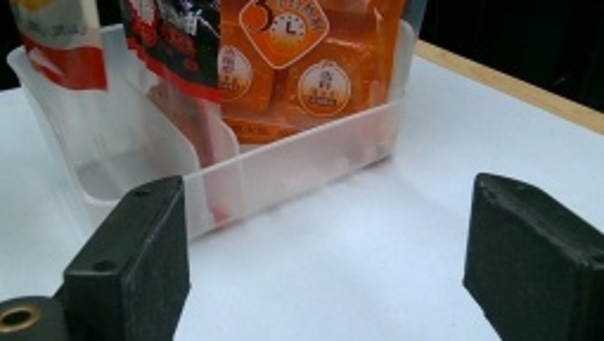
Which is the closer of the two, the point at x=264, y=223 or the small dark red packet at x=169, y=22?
Should be the small dark red packet at x=169, y=22.
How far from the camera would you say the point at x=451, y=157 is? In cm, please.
Roughly 38.0 cm from the viewpoint.
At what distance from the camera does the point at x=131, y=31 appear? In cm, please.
32.5 cm, roughly.
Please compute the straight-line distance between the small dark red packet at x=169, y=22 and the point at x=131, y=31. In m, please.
My estimate is 0.062 m.
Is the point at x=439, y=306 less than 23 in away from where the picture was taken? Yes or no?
yes
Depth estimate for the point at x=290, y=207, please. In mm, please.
Roughly 332 mm from the viewpoint.
